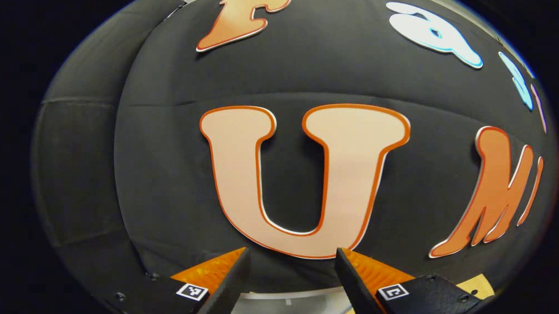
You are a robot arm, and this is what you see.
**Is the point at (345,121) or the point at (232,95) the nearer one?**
the point at (345,121)

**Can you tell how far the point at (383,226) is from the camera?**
approximately 23cm

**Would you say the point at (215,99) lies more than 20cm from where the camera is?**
yes

